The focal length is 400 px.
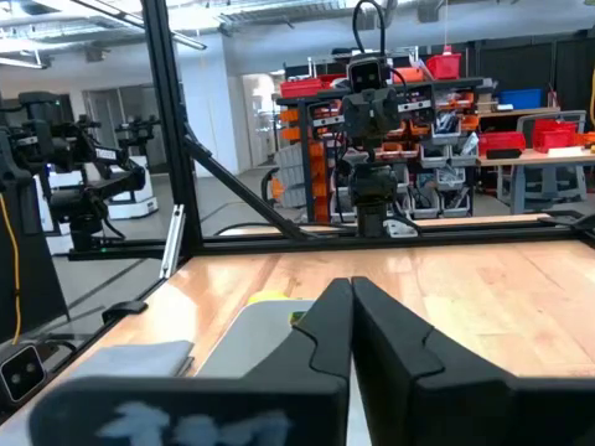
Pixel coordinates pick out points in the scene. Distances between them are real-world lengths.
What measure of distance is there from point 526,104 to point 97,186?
11.798ft

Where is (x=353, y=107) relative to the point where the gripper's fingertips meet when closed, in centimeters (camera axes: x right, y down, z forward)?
(6.6, -18.1, 45.3)

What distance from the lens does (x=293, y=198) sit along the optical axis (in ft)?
9.190

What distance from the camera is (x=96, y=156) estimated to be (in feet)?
2.679

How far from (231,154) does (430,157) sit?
3.076 metres

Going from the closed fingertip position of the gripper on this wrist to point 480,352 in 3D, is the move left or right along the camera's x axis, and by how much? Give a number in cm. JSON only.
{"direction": "right", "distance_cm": 17.3}

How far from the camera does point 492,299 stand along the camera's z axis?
50.7 centimetres

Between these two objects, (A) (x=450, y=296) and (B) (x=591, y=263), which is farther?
(B) (x=591, y=263)

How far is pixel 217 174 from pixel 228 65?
168.50 inches

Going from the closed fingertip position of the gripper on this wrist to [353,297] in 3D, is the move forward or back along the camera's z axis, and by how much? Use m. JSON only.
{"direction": "back", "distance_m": 0.019}

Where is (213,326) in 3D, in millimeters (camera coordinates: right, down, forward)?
(-106, 131, 512)

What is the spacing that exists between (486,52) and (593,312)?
142.35 inches

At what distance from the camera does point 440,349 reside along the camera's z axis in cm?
6.4

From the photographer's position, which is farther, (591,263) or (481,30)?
(481,30)

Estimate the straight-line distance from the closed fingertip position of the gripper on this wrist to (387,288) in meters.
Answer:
0.482

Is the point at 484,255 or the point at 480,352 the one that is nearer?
the point at 480,352

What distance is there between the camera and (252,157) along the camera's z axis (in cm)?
484.5

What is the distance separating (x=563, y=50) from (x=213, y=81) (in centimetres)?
347.4

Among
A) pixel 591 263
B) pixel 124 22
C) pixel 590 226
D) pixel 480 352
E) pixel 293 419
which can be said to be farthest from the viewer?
pixel 124 22

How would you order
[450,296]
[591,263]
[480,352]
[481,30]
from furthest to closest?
1. [481,30]
2. [591,263]
3. [450,296]
4. [480,352]

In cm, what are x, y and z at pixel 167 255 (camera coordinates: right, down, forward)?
(-22.9, 5.8, 71.9)

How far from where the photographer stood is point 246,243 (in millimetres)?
789

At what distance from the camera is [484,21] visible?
3.651 meters

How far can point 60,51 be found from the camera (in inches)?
176.34

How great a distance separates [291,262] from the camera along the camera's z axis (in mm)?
718

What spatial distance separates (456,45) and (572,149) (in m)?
2.022

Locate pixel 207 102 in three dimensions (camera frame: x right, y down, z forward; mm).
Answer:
(-1038, -1401, 4685)
